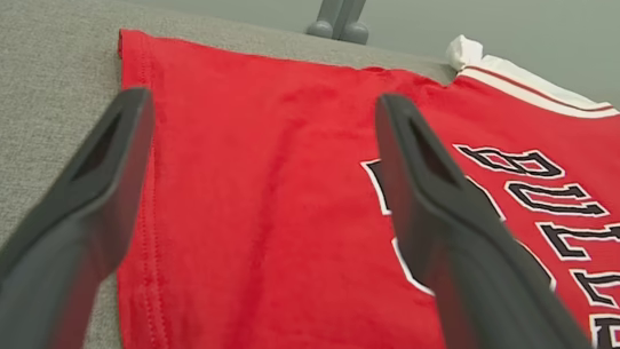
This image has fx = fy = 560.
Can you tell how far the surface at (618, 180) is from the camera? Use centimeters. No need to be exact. 39cm
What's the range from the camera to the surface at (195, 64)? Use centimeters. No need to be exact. 33cm
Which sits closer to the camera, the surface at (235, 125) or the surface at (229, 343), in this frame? the surface at (229, 343)
